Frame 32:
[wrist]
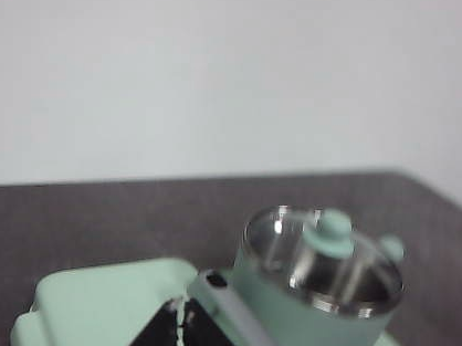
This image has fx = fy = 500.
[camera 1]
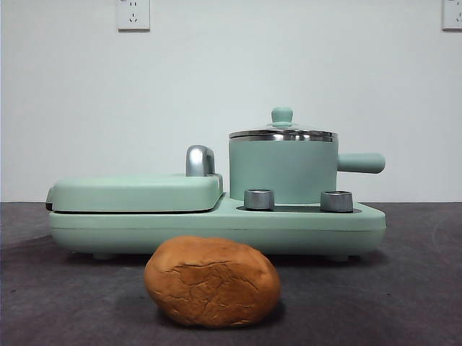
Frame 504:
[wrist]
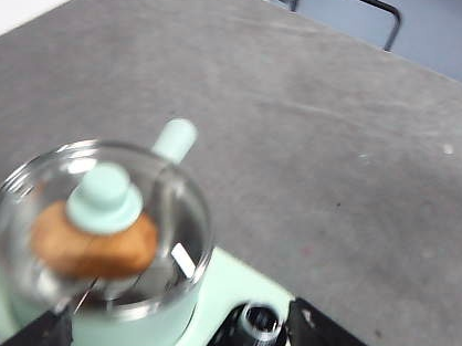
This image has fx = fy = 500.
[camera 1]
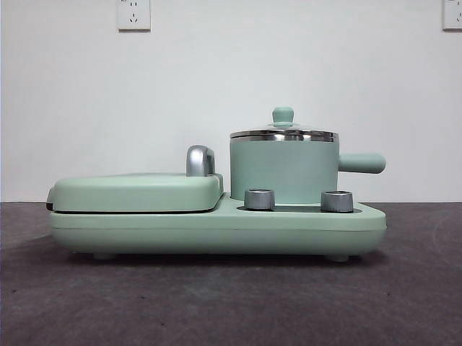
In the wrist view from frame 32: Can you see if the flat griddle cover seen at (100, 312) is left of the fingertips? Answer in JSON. {"value": true}
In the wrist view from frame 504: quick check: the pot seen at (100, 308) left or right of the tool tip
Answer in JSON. {"value": "left"}
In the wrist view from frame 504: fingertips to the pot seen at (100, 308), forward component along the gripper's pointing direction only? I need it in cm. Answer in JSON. {"value_cm": 16.2}
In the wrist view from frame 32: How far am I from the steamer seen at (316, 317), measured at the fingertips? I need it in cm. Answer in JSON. {"value_cm": 33.4}
